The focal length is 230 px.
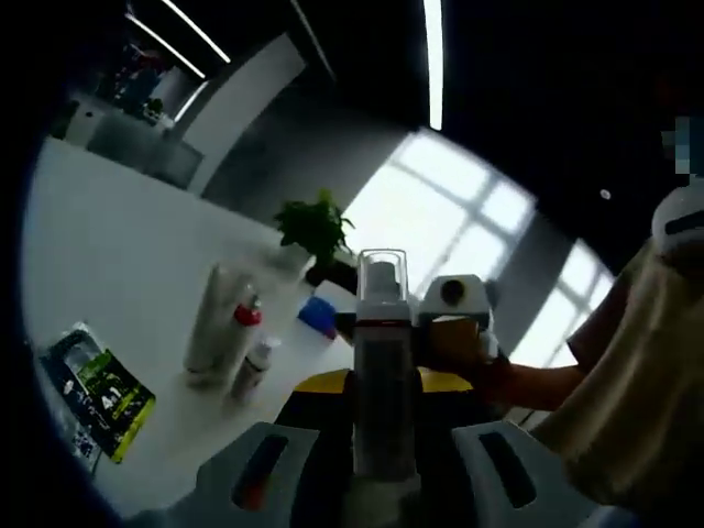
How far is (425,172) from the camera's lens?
2.33 metres

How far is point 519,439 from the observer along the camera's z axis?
0.04 metres

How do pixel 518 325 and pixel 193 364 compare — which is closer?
pixel 193 364

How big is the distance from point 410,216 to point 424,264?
0.51m

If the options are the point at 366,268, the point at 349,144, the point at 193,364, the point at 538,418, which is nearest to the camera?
the point at 366,268

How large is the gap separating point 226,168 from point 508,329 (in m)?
4.06

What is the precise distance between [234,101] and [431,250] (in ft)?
8.85

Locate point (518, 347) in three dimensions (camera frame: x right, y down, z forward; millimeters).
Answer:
(1486, 787, 1991)

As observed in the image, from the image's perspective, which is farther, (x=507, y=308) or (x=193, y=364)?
(x=507, y=308)

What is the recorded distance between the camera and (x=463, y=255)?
2195 millimetres

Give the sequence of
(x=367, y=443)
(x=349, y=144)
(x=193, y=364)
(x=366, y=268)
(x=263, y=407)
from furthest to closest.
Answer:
(x=349, y=144)
(x=263, y=407)
(x=193, y=364)
(x=366, y=268)
(x=367, y=443)

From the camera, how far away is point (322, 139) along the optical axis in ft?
8.25

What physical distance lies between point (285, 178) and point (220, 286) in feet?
9.05

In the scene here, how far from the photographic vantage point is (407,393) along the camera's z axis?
0.311ft

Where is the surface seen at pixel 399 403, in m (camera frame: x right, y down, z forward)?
(0.011, 0.060, 0.093)

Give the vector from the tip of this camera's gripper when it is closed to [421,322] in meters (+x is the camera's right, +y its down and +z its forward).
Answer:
(0.051, 0.003, 0.107)

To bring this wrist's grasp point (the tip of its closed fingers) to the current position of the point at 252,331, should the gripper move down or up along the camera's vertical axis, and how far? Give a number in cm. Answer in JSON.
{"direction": "down", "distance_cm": 2.8}

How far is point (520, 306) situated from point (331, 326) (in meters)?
2.12

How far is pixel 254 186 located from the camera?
2.56m

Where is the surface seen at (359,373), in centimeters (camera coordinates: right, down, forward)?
(-0.7, 4.8, 10.1)

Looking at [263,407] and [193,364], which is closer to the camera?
[193,364]

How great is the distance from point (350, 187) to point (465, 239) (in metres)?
1.34

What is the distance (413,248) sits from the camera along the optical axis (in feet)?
7.54

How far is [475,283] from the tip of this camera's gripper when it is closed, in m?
0.15

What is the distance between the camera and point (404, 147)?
94.05 inches

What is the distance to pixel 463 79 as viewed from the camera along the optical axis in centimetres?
165.0

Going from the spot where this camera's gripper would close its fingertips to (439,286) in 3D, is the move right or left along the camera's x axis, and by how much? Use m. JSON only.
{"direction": "right", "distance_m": 0.071}
